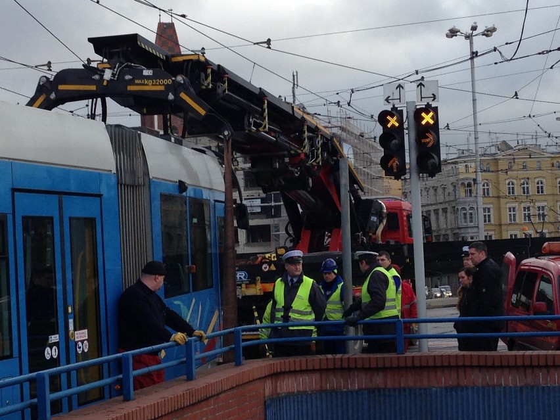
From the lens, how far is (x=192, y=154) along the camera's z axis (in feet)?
38.7

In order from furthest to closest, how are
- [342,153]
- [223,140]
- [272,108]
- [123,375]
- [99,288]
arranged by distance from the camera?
[342,153] > [272,108] > [223,140] > [99,288] > [123,375]

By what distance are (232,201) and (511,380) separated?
4120 millimetres

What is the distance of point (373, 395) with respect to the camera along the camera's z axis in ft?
31.6

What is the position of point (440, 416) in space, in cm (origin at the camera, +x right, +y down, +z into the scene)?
(165, 212, 945)

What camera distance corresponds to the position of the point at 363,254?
33.8ft

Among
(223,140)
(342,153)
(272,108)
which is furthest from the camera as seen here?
(342,153)

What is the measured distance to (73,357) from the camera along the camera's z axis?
7.98 meters

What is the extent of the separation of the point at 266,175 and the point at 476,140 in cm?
3175

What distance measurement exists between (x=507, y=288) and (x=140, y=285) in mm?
7132

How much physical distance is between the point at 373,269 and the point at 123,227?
109 inches

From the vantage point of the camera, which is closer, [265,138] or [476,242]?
[476,242]

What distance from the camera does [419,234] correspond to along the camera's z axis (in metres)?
11.0

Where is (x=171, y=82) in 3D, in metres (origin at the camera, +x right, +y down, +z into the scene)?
(-1.29, -1.51, 10.88)

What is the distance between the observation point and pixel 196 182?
1164 centimetres

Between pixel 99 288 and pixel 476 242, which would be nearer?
pixel 99 288

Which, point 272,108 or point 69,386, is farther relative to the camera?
point 272,108

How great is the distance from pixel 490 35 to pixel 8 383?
42481 mm

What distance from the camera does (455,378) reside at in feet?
30.8

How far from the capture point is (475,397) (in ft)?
30.6

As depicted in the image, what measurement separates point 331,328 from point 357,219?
9.99m

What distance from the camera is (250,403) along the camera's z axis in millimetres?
9023

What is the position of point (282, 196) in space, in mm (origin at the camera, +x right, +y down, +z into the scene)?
(48, -274, 19109)
